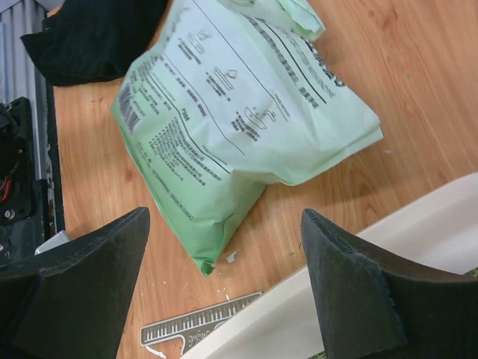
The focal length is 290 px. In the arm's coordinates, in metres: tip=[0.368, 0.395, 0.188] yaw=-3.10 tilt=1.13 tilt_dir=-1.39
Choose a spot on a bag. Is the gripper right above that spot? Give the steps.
Bag: pixel (233, 108)
Spot straight below the gripper: (276, 233)
Offset right in the picture ≈ -0.016 m
Offset up in the picture ≈ 0.095 m
Picture right, in the arm's axes = (cos(yaw), sin(yaw)) = (cos(-3.10), sin(-3.10)) = (-0.999, -0.042)
Picture up, in the arm's axes = (-sin(yaw), cos(yaw)) = (0.042, -0.999)
Move = offset right * picture right + offset up * picture up = -0.016 * (-0.999, -0.042) + 0.095 * (0.042, -0.999) = (0.020, -0.094) m
New position = tip + move = (0.368, 0.395) + (0.020, -0.094) = (0.388, 0.301) m
Distance to move = sqrt(0.020^2 + (-0.094)^2) = 0.096 m
Lined up (within 0.02 m)? 0.096 >= 0.02, so no
